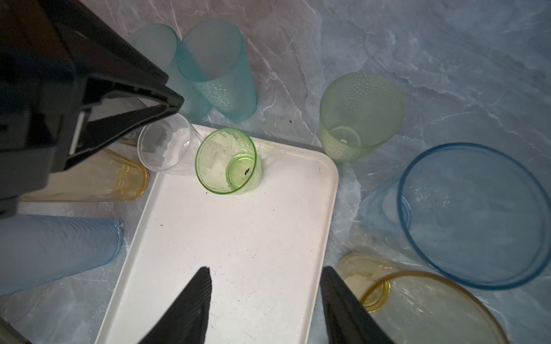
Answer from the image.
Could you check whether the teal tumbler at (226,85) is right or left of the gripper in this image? left
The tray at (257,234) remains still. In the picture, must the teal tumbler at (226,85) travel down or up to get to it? down
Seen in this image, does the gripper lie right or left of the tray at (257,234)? right
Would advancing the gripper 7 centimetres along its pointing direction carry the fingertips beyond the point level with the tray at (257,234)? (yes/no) No.
